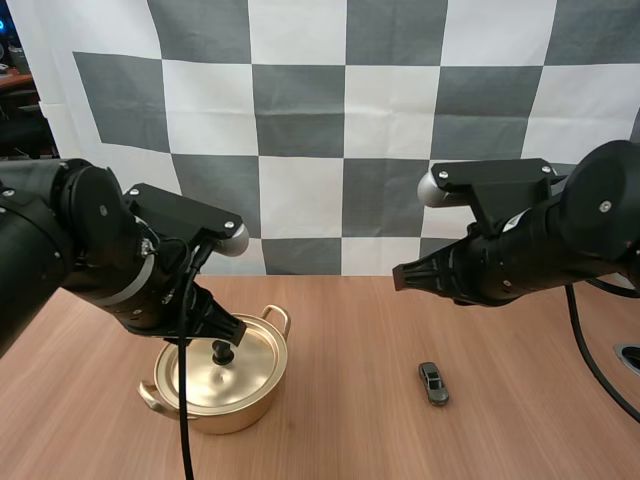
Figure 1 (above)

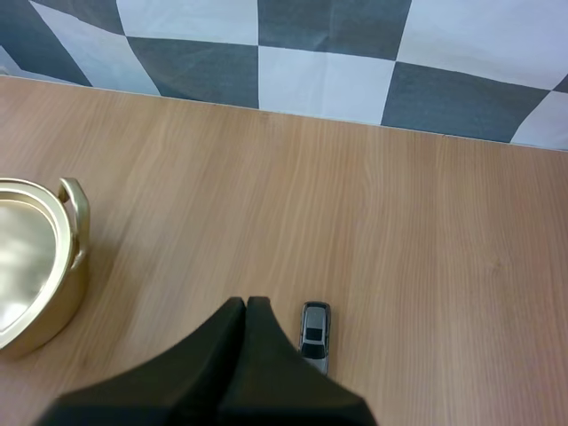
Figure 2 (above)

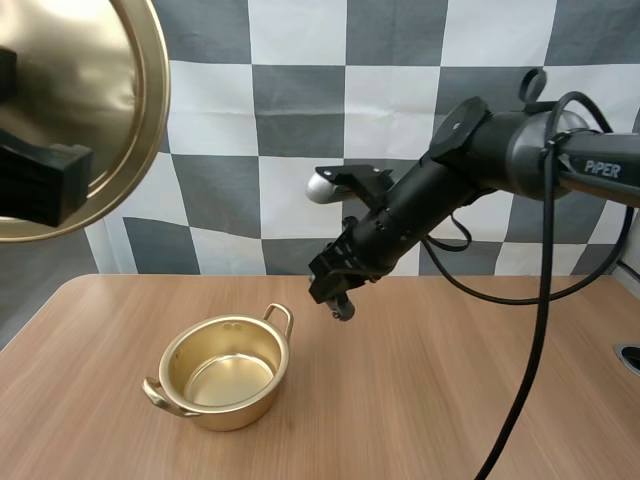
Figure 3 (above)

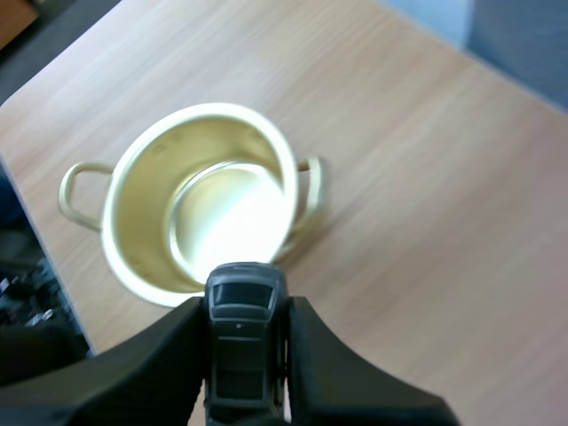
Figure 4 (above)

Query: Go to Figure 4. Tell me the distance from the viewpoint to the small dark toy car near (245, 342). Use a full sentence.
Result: Along the camera's viewing axis, the small dark toy car near (245, 342) is 100 mm out.
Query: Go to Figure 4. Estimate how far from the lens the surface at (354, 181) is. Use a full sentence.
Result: The distance from the camera to the surface at (354, 181) is 312 mm.
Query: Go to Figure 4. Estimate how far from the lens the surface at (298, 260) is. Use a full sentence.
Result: The distance between the lens and the surface at (298, 260) is 303 mm.
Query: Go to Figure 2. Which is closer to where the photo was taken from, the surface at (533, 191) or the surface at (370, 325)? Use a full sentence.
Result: Looking at the surface at (533, 191) and the surface at (370, 325), what sits nearer the lens is the surface at (370, 325).
